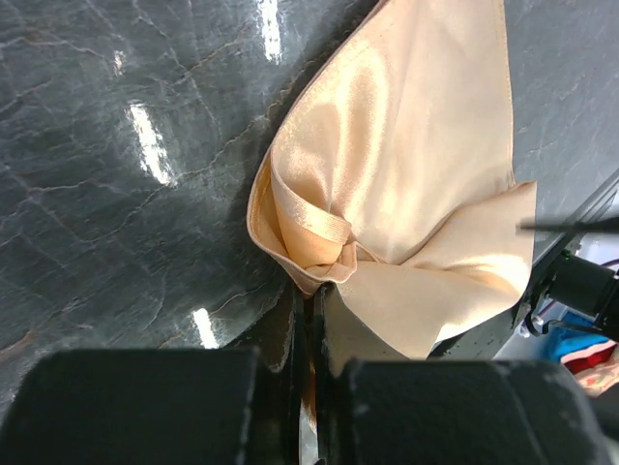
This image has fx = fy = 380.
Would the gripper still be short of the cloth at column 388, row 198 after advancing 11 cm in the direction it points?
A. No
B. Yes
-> A
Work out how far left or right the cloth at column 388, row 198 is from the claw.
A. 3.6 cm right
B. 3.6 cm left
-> A
